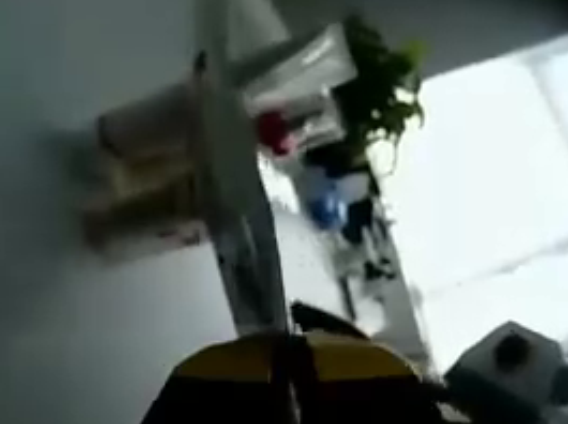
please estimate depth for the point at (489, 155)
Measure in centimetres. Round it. 223 centimetres
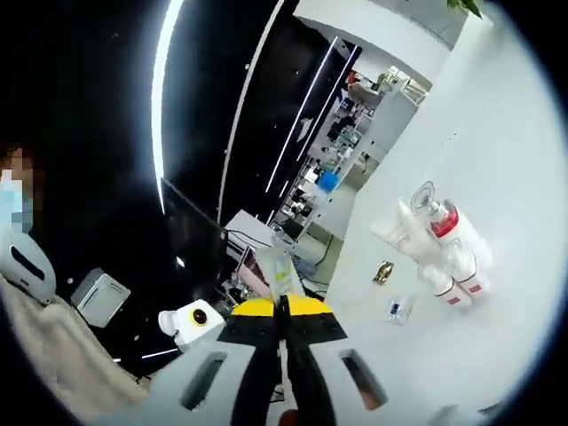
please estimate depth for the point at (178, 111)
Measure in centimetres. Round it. 169 centimetres
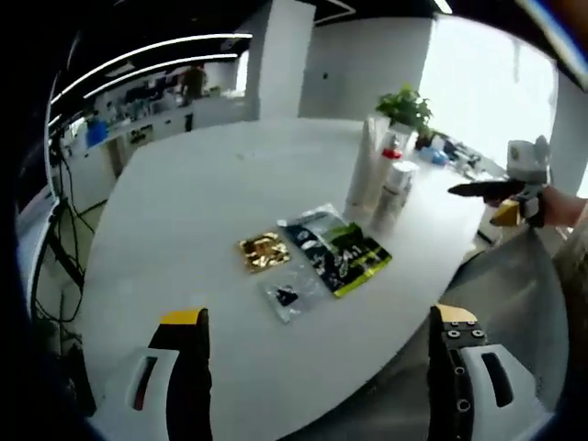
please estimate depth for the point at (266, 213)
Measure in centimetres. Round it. 33 centimetres
